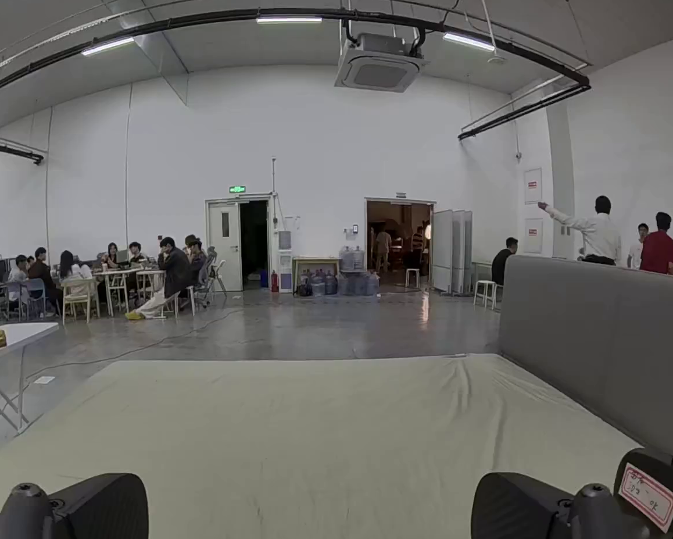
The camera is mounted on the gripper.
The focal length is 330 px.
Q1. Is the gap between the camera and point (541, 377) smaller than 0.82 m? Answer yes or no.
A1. No

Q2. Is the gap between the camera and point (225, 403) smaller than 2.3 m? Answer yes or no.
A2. Yes

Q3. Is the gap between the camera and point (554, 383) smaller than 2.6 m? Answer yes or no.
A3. Yes

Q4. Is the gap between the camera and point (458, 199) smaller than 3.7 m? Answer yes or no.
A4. No

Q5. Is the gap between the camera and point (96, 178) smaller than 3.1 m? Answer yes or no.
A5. No

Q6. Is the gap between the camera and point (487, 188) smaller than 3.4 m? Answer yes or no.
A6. No

